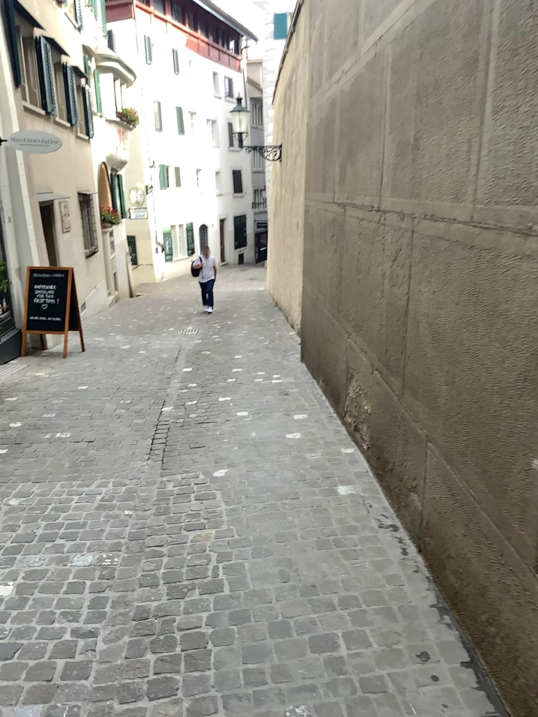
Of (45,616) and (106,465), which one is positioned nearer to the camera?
(45,616)

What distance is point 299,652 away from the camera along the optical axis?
2.09 meters

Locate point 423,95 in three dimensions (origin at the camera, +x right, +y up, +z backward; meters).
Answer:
(0.65, 1.07, -2.51)

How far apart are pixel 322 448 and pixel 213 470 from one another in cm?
79

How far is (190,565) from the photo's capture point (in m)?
2.69

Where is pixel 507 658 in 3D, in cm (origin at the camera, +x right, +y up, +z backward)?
(71, -91, -176)

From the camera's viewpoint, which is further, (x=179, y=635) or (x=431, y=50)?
(x=431, y=50)

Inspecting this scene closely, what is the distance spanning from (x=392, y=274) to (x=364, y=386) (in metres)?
0.95

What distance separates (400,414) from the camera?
2955mm

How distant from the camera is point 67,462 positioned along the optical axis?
12.9 feet

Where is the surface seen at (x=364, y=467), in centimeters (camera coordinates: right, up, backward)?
(60, -73, -370)

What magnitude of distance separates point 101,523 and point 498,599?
2036 mm

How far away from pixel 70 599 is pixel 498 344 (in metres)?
1.95

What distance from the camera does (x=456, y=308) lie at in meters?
2.16

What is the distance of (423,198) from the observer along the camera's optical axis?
2521mm

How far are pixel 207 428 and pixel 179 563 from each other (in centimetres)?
191

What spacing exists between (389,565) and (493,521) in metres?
0.86

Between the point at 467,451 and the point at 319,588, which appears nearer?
the point at 467,451

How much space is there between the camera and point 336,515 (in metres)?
3.09

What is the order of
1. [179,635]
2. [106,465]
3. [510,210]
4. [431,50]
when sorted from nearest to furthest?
1. [510,210]
2. [179,635]
3. [431,50]
4. [106,465]

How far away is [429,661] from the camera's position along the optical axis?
79.4 inches

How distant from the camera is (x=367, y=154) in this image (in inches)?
138

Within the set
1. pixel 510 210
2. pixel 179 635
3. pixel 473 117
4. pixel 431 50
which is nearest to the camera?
pixel 510 210
